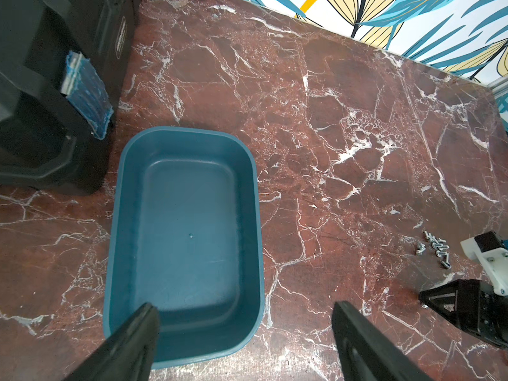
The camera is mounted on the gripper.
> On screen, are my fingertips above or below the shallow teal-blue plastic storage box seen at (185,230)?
Below.
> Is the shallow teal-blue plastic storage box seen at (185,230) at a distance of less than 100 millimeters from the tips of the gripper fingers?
No.
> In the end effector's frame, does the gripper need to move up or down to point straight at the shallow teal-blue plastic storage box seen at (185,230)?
Down.
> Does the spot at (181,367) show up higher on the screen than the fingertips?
No.
